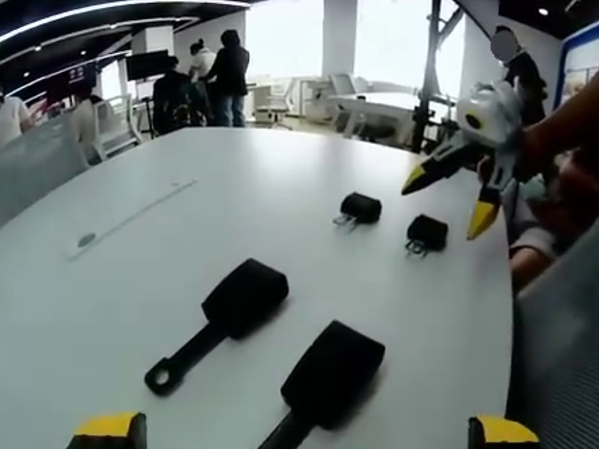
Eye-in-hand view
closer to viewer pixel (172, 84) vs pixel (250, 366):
pixel (250, 366)
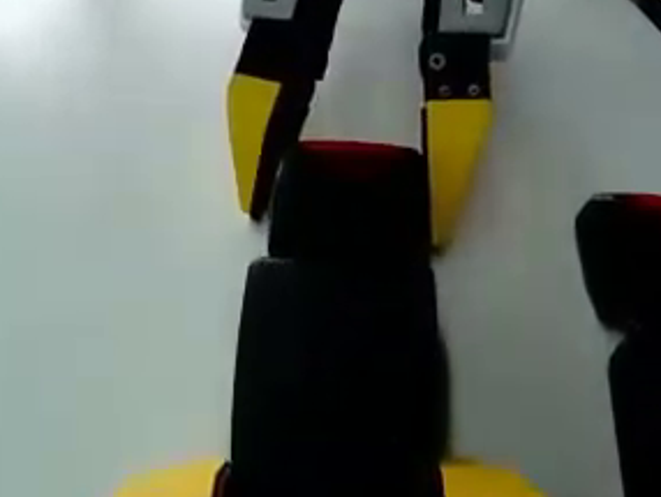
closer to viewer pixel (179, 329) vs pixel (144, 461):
pixel (144, 461)
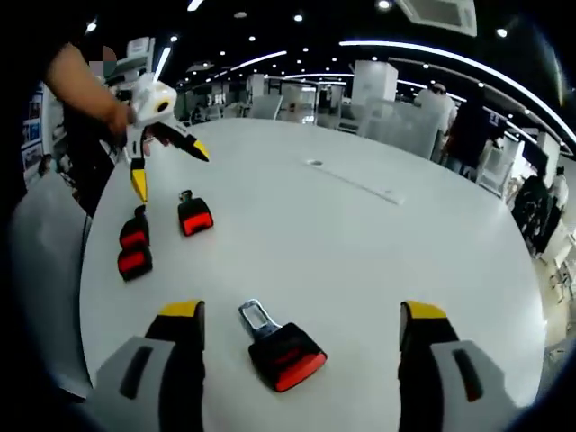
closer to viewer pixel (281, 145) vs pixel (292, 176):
pixel (292, 176)
